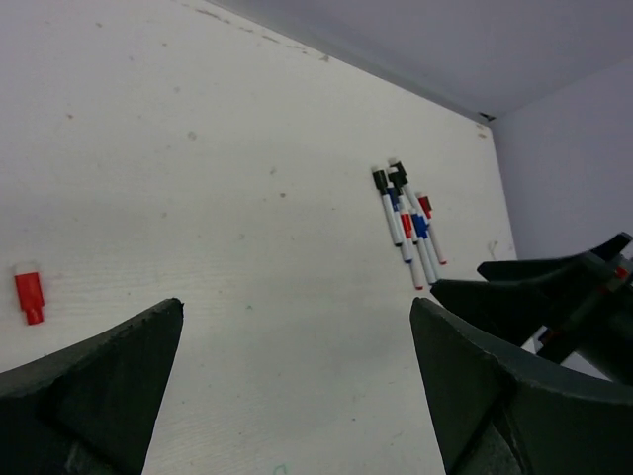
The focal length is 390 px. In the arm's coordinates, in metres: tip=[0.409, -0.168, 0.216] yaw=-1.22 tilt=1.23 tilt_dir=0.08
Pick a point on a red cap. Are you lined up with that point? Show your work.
Red cap: pixel (27, 282)
Where the gripper would land if lowered straight down: (150, 331)
Offset right in the picture ≈ -0.084 m
Offset up in the picture ≈ 0.029 m
Picture right, in the arm's axes = (cos(yaw), sin(yaw)) = (cos(-1.22), sin(-1.22)) = (0.344, -0.939)
Picture up, in the arm's axes = (-sin(yaw), cos(yaw)) = (0.939, 0.344)
Move = offset right * picture right + offset up * picture up = -0.084 * (0.344, -0.939) + 0.029 * (0.939, 0.344) = (-0.002, 0.089) m
Target = tip + move = (0.409, -0.168) + (-0.002, 0.089) = (0.407, -0.079) m
Length of the move = sqrt((-0.002)^2 + 0.089^2) = 0.089 m
Lined up (within 0.02 m)? 0.089 >= 0.02, so no
